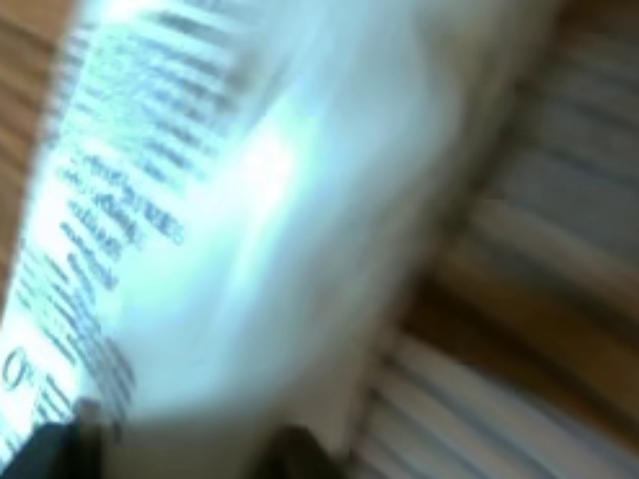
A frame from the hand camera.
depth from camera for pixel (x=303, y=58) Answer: 0.101 meters
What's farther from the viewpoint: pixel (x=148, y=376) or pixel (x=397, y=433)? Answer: Pixel (x=397, y=433)
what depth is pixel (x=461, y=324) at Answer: 0.119 meters
